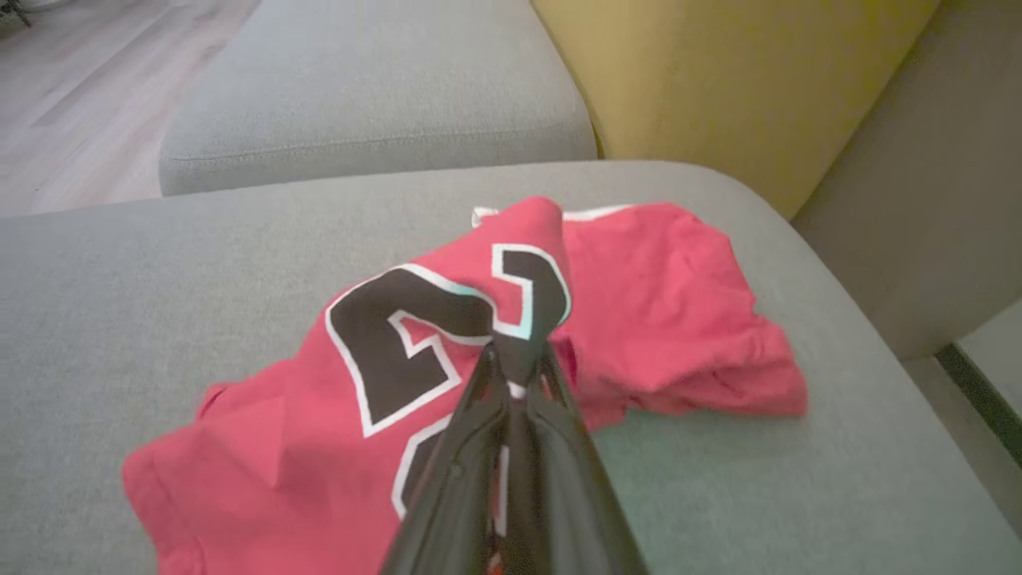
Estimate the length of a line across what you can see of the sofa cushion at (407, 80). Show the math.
True span ≈ 49.2 cm
Edges: (188, 100), (565, 67)
Apparent span = √((565 − 188)² + (100 − 67)²) = 378 px
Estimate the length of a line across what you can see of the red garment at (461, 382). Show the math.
True span ≈ 32.1 cm
Edges: (133, 505), (742, 277)
Apparent span = √((742 − 133)² + (505 − 277)²) = 650 px
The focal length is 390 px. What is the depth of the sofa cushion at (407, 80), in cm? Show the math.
Depth = focal length × true span ÷ apparent span = 390 × 49.2 ÷ 378 = 50.8 cm
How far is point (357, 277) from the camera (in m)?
0.25
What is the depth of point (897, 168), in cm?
45.0
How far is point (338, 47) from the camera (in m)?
0.52
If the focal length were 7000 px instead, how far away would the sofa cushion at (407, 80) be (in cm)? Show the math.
Depth = focal length × true span ÷ apparent span = 7000 × 49.2 ÷ 378 = 911.1 cm
